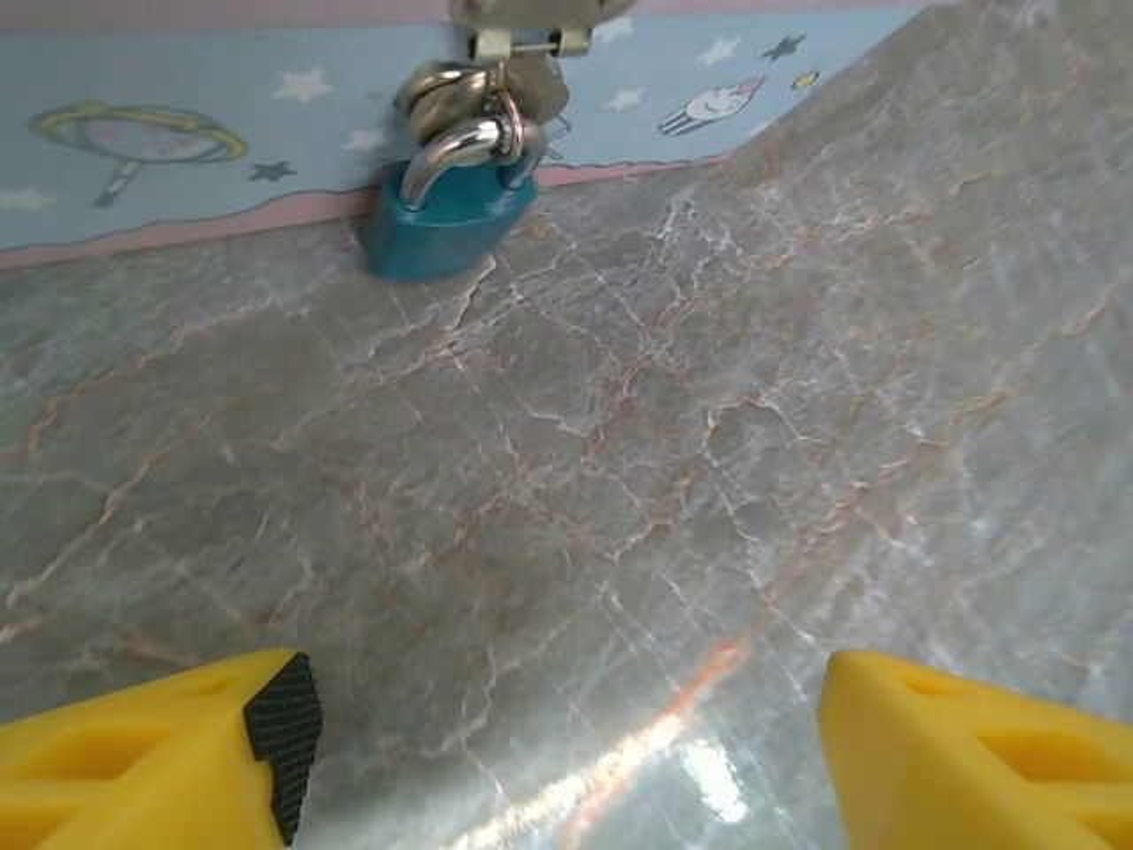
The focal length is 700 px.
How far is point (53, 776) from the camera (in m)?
0.063
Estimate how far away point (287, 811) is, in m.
0.084
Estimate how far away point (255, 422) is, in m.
0.115
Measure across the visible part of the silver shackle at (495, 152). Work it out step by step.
True size: about 2.0 cm
Endpoints: (406, 172), (546, 142)
Size in the image = sqrt((546 - 406)^2 + (172 - 142)^2) = 143 px
